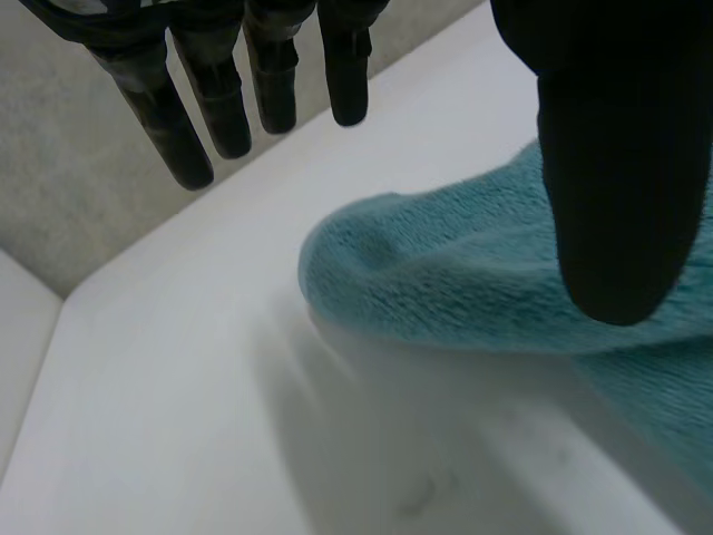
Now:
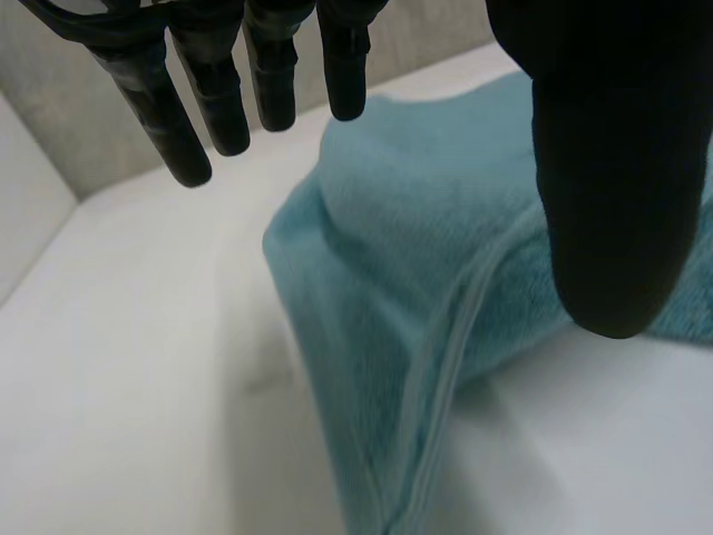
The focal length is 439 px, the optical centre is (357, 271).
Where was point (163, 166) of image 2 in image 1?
[145, 236]
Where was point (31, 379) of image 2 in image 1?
out of view
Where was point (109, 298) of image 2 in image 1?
[145, 413]
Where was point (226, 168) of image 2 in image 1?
[221, 222]
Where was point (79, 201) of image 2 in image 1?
[63, 299]
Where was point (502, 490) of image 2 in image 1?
out of view
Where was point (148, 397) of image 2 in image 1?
out of view
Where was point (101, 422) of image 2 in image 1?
out of view
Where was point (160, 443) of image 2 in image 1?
out of view
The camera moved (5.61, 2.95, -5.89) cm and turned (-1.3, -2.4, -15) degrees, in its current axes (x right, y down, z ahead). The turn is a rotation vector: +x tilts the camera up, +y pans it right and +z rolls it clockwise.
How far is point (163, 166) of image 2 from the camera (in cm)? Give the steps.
Match in image 1: (145, 236)
Lens distortion: small
Corrected for the turn = (145, 236) rotated by (1.3, 2.4, 15) degrees = (184, 176)
Parallax in x = 184 - 163 = 21 px
Pixels from centre = 184 - 357 = -173 px
Depth = (focal length · move right - pixels from centre · move ahead) / parallax = (439 · 5.61 - (-173) · (-5.89)) / 21 = (2462.79 - 1018.97) / 21 = 1443.82 / 21 = 68.8 cm
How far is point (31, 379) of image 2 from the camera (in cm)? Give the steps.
Match in image 1: out of view, so can't triangulate
Depth by eye ≈ 30.3 cm
